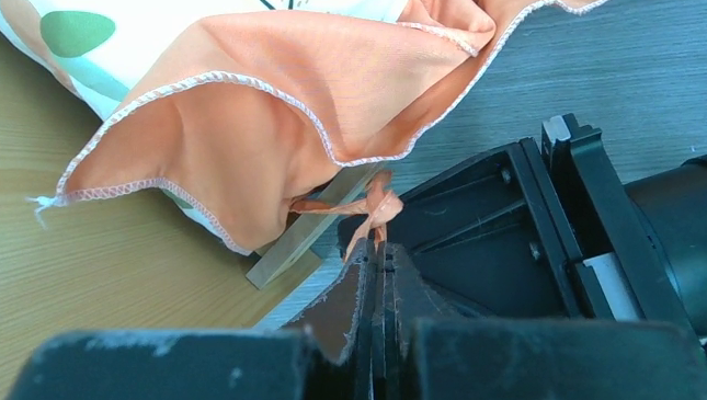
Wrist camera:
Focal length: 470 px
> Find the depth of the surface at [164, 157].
approx. 16.9 cm
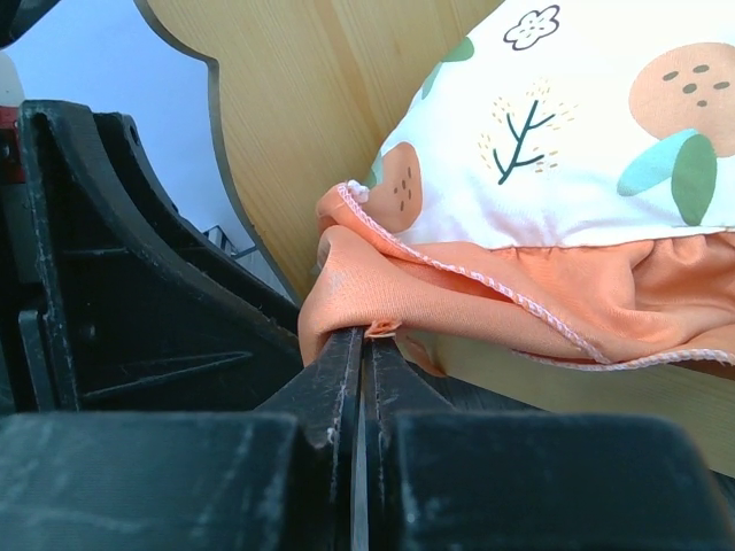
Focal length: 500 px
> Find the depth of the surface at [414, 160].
approx. 20.4 cm
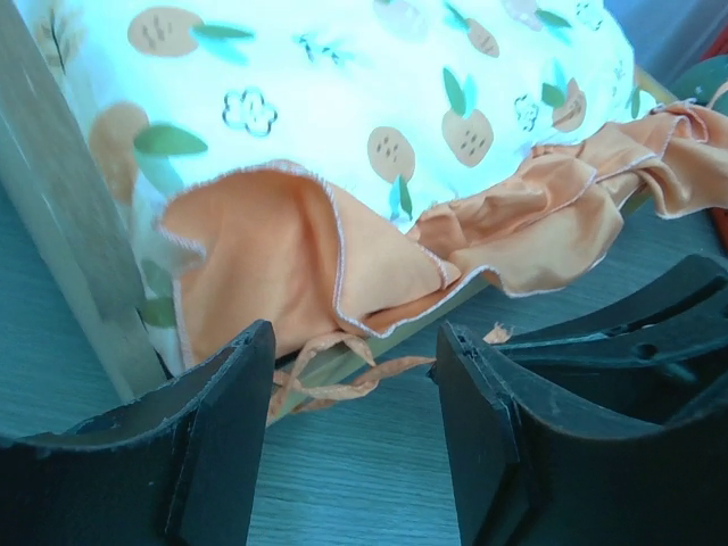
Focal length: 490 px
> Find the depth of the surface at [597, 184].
approx. 34.7 cm
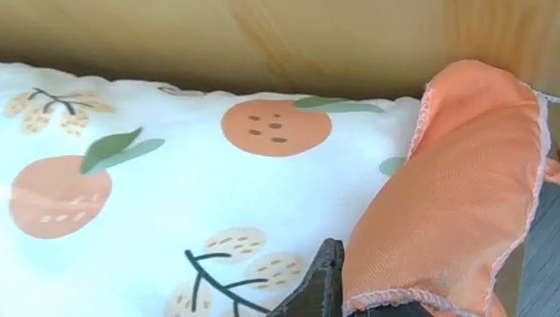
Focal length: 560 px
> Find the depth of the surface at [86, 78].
approx. 25.0 cm
